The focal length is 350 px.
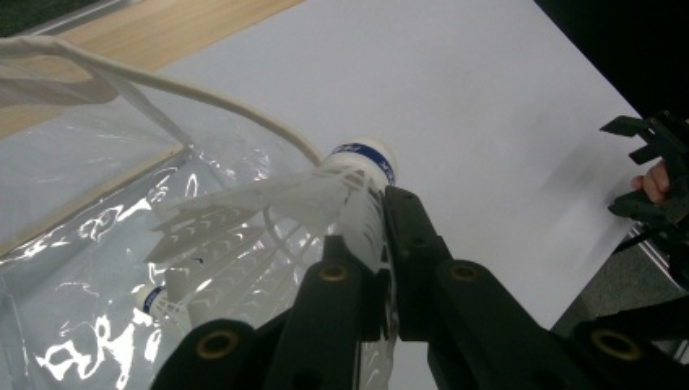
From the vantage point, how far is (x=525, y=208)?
1.448ft

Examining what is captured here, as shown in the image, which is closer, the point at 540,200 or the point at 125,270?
the point at 125,270

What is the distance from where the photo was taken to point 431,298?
7.7 centimetres

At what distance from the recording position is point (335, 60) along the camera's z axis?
435 millimetres

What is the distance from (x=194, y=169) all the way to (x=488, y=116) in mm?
368

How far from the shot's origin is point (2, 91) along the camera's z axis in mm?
201

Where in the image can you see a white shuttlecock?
(325, 190)

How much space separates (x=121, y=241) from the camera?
1.085 feet

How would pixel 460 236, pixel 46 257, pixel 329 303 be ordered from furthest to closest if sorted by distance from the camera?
pixel 460 236 > pixel 46 257 > pixel 329 303

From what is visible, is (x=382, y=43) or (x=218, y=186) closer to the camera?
(x=218, y=186)

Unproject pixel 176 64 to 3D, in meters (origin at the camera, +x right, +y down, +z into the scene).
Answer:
(-0.186, -0.145, 0.386)

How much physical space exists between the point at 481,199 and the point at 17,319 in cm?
47.7

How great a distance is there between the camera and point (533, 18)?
1.744 ft

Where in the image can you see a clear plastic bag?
(98,236)

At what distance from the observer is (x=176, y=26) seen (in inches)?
16.36

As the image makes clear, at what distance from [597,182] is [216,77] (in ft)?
1.666

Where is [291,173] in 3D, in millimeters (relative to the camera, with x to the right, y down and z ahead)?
(-58, -24, 386)

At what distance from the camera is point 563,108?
49.8 cm

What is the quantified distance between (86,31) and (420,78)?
0.393 meters
